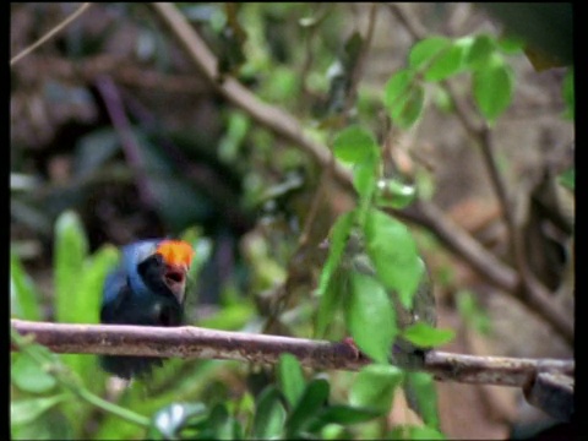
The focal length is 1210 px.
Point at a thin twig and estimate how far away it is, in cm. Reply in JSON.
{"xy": [266, 348], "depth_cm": 63.7}
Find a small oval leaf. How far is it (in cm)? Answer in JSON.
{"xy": [370, 316], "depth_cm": 61.7}
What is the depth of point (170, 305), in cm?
65.7
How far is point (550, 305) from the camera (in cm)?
119.8
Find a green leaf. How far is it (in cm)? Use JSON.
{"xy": [69, 267], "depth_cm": 90.1}
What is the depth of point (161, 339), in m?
0.63
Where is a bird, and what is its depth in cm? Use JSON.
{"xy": [145, 295], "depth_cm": 65.6}
